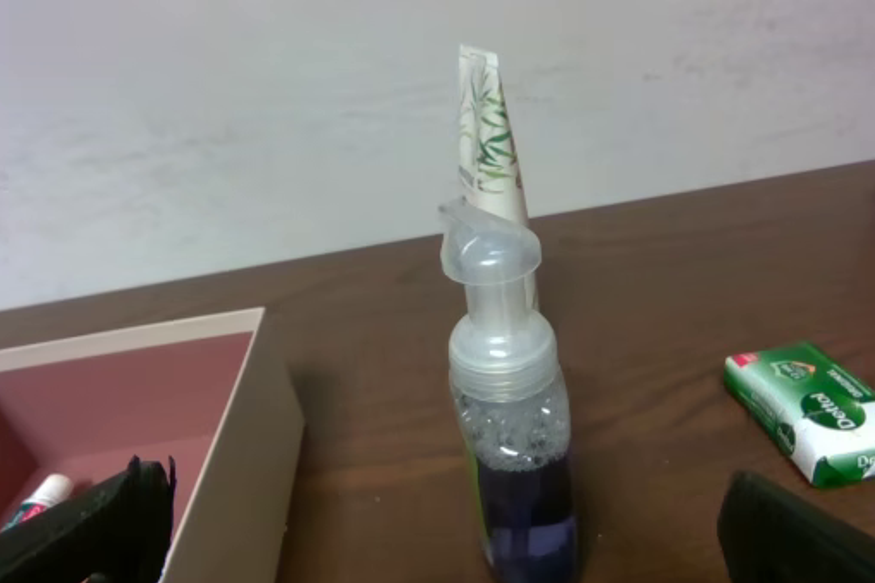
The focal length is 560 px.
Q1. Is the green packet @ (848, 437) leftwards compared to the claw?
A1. no

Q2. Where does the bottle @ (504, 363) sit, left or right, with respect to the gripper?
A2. right

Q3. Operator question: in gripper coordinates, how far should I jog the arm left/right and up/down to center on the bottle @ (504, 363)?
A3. 0.020 m right / 0.027 m down

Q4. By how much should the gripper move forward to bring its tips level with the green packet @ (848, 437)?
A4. 0.151 m

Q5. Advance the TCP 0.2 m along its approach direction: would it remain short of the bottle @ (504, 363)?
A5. no

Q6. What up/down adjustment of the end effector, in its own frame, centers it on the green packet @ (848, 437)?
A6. 0.100 m down

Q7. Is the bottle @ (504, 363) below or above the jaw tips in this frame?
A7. above

